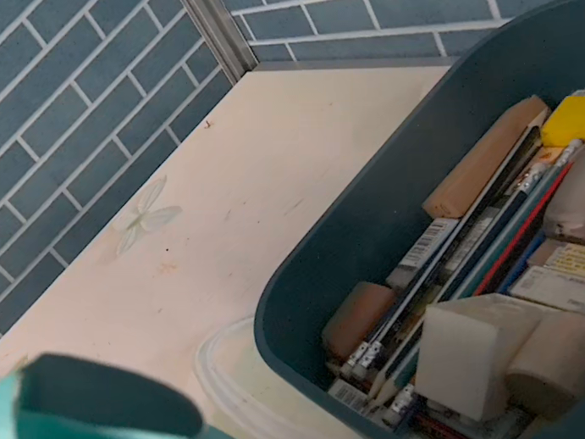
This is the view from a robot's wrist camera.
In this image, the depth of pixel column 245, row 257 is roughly 47 centimetres.
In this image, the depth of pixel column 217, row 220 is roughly 53 centimetres.
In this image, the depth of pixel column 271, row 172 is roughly 55 centimetres.
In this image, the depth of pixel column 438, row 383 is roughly 26 centimetres.
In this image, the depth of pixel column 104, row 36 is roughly 71 centimetres.
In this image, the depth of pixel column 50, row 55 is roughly 68 centimetres.
